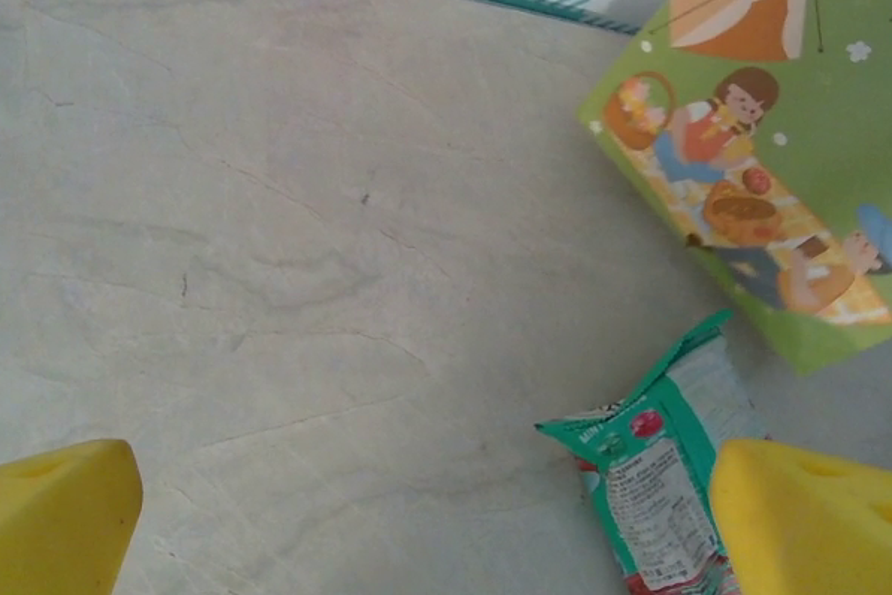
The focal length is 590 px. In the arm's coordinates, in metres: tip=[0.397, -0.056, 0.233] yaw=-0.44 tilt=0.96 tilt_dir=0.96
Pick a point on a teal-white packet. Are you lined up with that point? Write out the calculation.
Teal-white packet: pixel (653, 480)
Going straight down, the gripper lands at: (317, 531)
Gap right in the picture ~ 0.150 m
Gap up in the picture ~ 0.020 m
Picture right, in the arm's axes = (cos(yaw), sin(yaw)) = (cos(-0.44), sin(-0.44)) = (0.905, -0.426)
Picture up, in the arm's axes = (-sin(yaw), cos(yaw)) = (0.426, 0.905)
Move = gap right * picture right + gap up * picture up = 0.150 * (0.905, -0.426) + 0.020 * (0.426, 0.905) = (0.144, -0.046) m
Goal = tip + move = (0.397, -0.056) + (0.144, -0.046) = (0.541, -0.102) m
Length of the move = sqrt(0.144**2 + (-0.046)**2) = 0.151 m
Lined up (within 0.02 m)? 0.151 >= 0.02, so no
